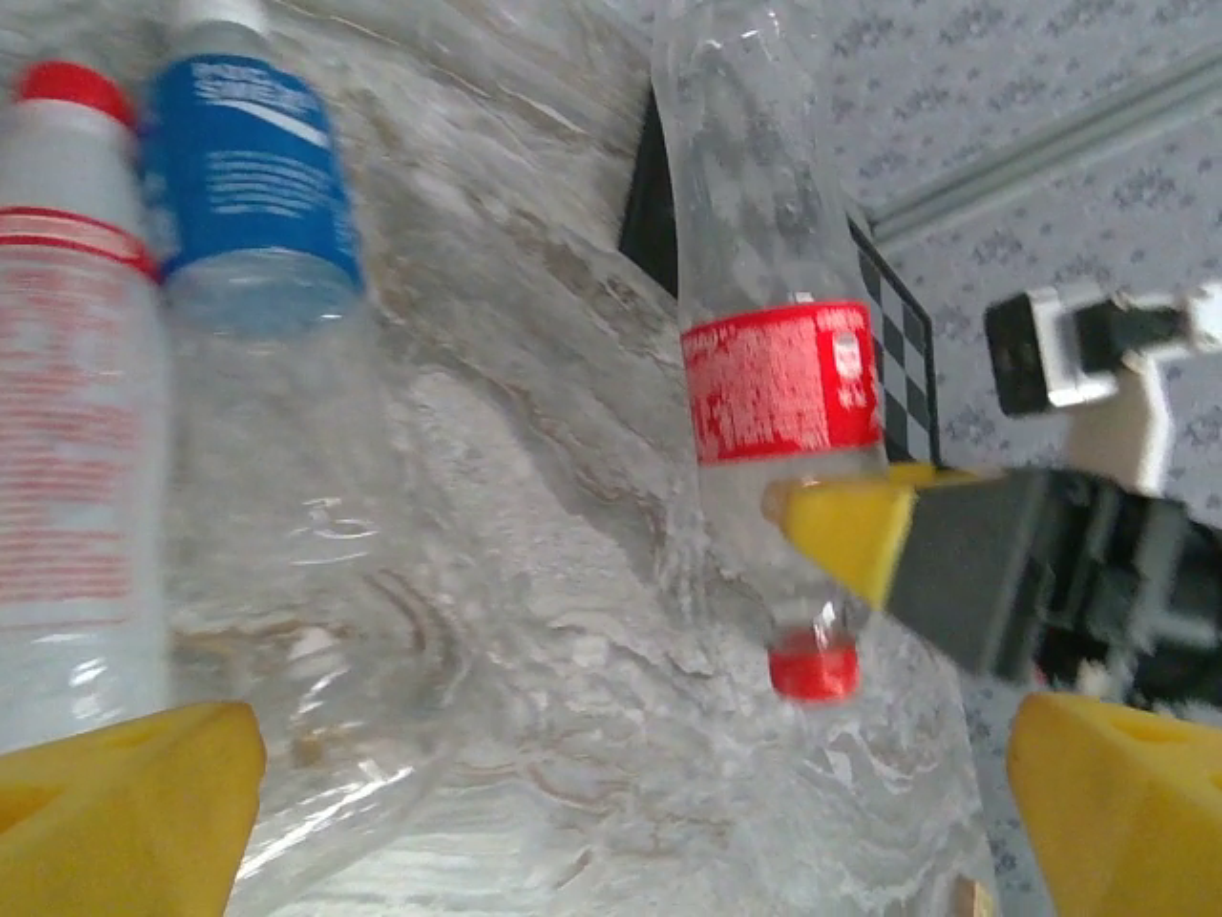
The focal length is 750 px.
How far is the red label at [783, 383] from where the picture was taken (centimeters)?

22.1

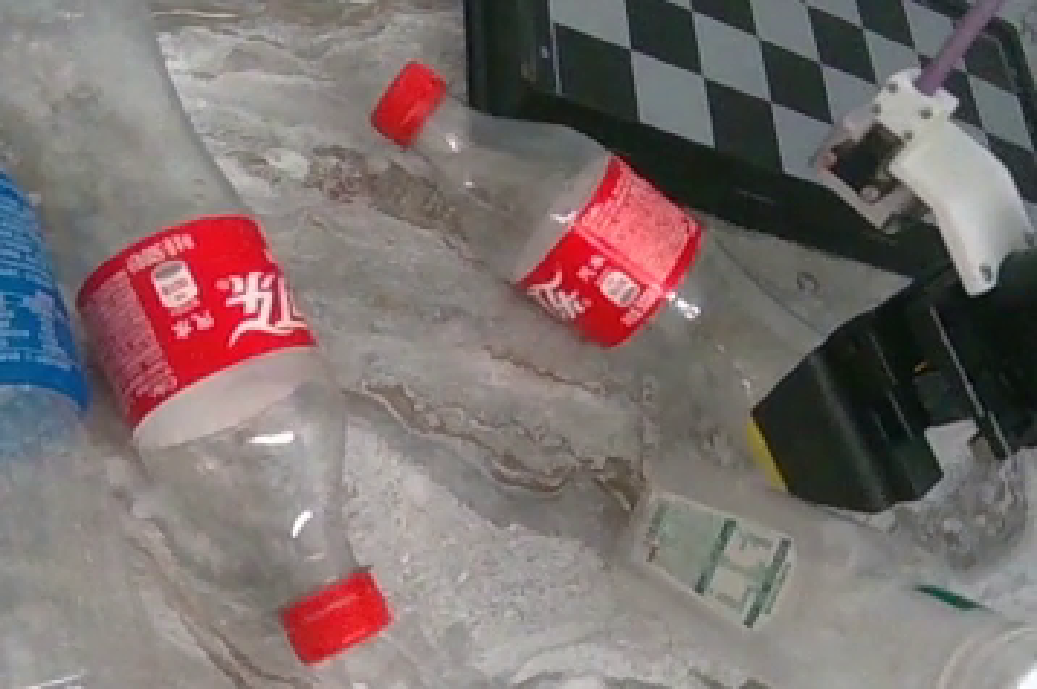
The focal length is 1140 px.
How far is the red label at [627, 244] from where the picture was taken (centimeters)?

40.9

